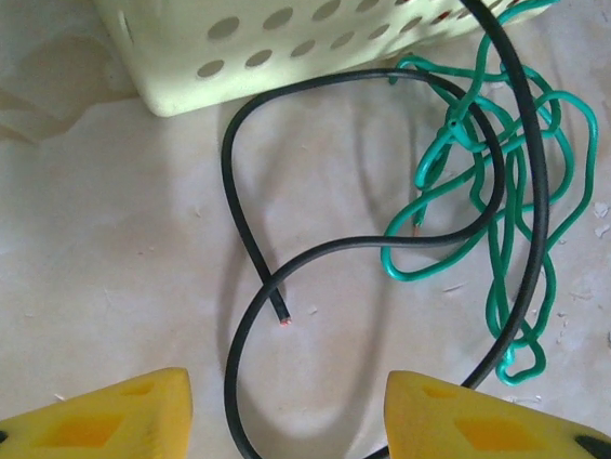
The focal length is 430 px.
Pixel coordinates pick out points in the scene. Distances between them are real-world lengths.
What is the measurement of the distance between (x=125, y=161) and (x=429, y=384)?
0.096 meters

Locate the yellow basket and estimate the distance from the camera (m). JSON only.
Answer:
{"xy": [270, 38], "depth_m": 0.109}

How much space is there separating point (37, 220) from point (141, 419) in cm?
6.6

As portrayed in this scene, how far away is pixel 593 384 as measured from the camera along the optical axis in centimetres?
15.6

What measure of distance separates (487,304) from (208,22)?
121 mm

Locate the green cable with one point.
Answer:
[456, 138]

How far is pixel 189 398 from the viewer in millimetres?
92

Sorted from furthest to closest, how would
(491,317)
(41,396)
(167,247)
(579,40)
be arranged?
(579,40) > (491,317) > (167,247) > (41,396)

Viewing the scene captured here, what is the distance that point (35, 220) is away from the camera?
0.105 metres

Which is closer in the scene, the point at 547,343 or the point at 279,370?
the point at 279,370

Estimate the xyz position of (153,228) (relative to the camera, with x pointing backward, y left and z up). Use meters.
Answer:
(-0.115, 0.042, 0.000)

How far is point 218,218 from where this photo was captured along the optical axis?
0.123 m

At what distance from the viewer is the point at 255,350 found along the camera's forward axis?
0.116 m

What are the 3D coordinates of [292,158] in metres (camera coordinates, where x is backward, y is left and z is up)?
(-0.139, 0.004, 0.023)

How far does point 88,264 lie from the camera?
10.6cm

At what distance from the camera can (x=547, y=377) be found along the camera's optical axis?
0.491 feet

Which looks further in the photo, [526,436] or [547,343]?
[547,343]

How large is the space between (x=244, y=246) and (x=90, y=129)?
5.5cm

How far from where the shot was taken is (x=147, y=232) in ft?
0.376
